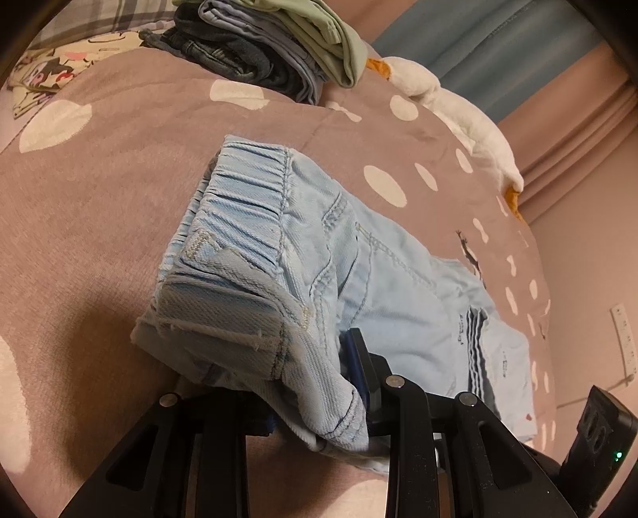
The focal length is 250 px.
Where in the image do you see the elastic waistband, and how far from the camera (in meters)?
(247,207), 0.082 meters

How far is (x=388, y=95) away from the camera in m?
0.378

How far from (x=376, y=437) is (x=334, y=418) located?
0.061 feet

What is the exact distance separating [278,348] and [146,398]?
59 millimetres

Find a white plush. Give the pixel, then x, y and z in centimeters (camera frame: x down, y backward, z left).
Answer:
(459, 120), at (-46.4, -54.9, -42.9)

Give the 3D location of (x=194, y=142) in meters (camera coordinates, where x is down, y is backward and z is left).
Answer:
(-0.087, -0.132, 0.081)

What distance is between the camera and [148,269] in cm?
8.7

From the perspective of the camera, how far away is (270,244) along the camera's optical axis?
7.9 cm

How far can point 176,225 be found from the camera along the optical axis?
0.338 ft

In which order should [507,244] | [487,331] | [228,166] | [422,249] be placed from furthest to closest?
[507,244]
[487,331]
[422,249]
[228,166]

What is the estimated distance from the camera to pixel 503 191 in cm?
62.9

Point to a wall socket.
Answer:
(624, 339)

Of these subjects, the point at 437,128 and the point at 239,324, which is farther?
the point at 437,128

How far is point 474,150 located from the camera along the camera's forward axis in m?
0.561

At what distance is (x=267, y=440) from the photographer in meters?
0.083

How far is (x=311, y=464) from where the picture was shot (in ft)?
0.279

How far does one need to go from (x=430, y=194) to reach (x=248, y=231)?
359 mm

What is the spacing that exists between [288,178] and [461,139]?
2.367 feet

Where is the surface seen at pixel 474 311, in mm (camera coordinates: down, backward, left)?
(41, -219, -165)

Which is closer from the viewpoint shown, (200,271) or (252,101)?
(200,271)

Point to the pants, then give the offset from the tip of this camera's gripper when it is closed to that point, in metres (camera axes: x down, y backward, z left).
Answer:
(399, 287), offset (-0.026, -0.007, -0.048)
